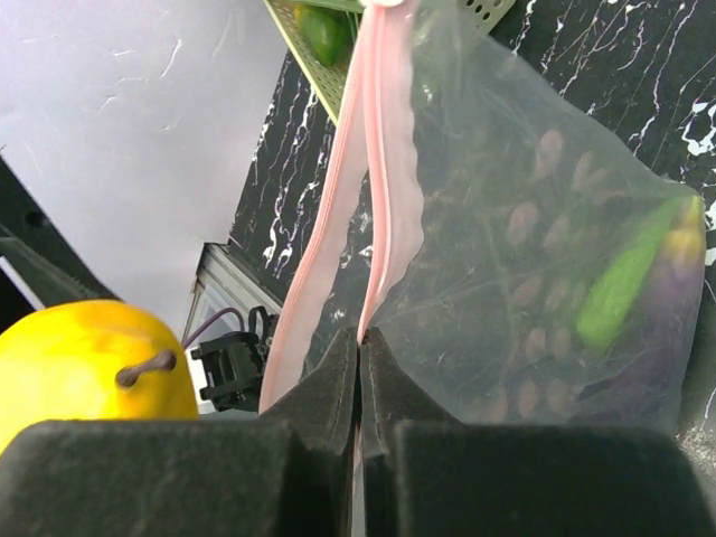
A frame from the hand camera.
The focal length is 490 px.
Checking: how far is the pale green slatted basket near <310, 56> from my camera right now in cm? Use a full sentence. The z-distance from the camera to the pale green slatted basket near <310, 56> is 58.1 centimetres.
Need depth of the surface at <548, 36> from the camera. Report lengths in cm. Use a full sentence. The distance between the lens and the surface at <548, 36> is 44.3 centimetres.
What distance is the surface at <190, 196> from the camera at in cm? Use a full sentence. The camera's distance to the surface at <190, 196> comes out to 78.3 centimetres.
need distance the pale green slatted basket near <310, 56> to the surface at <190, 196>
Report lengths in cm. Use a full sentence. A string stretched from the pale green slatted basket near <310, 56> to the surface at <190, 196> would measure 32.3 centimetres.
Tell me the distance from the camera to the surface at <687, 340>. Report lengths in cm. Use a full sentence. The camera's distance to the surface at <687, 340> comes out to 34.1 centimetres.
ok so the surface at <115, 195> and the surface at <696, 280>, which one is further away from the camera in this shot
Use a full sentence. In this photo, of the surface at <115, 195> and the surface at <696, 280>, the more distant one is the surface at <115, 195>.
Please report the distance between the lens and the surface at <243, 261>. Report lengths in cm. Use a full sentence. Looking through the camera, the surface at <243, 261> is about 77.6 centimetres away.
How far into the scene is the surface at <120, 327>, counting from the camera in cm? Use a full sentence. The z-distance from the camera to the surface at <120, 327> is 15.1 centimetres.
